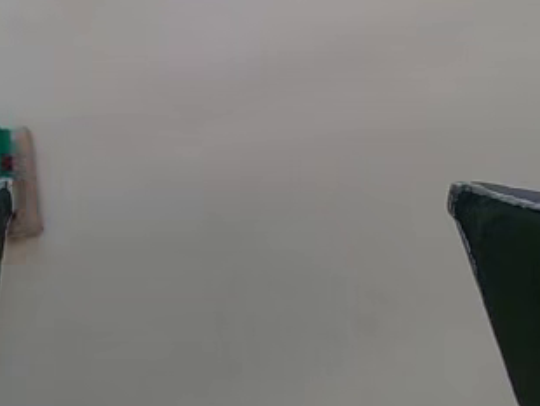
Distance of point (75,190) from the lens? 250 millimeters
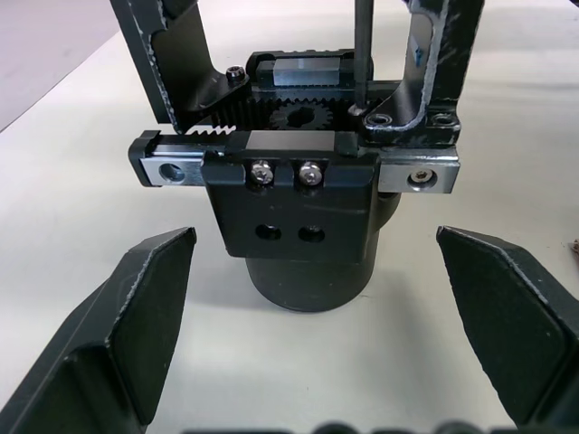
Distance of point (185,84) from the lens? 88 millimeters
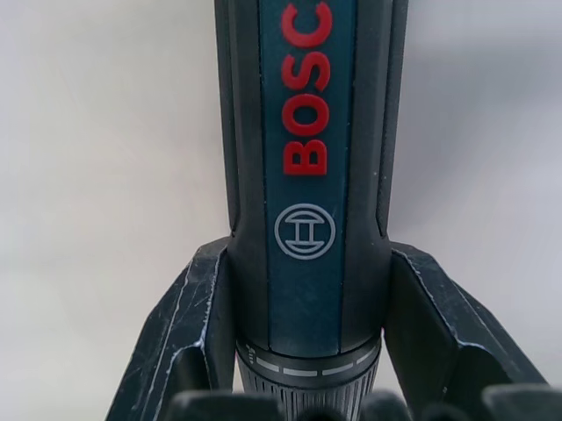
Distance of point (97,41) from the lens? 86 millimeters
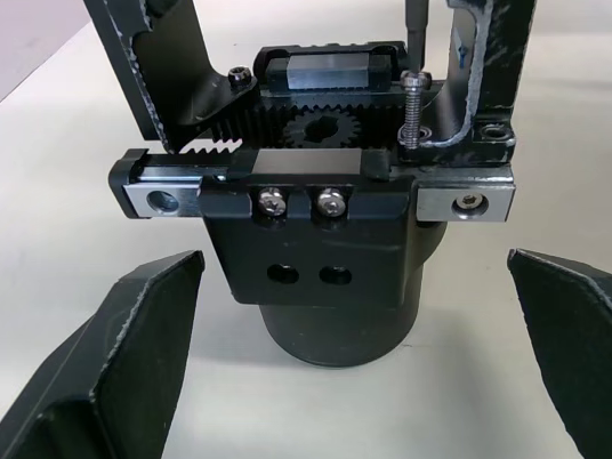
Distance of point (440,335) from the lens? 119 millimeters
